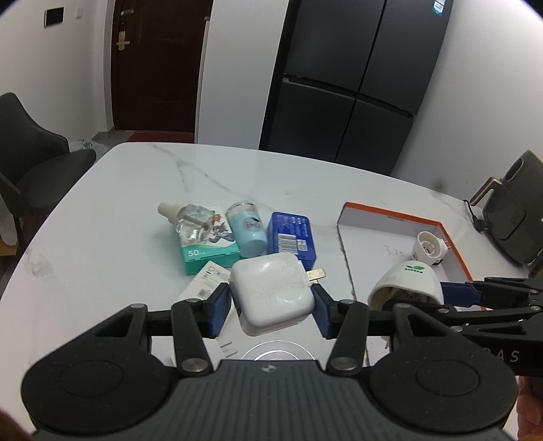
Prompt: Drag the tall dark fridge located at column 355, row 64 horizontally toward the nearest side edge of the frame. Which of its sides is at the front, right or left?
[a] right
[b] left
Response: a

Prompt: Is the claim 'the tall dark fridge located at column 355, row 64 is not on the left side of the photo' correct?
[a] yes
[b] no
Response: a

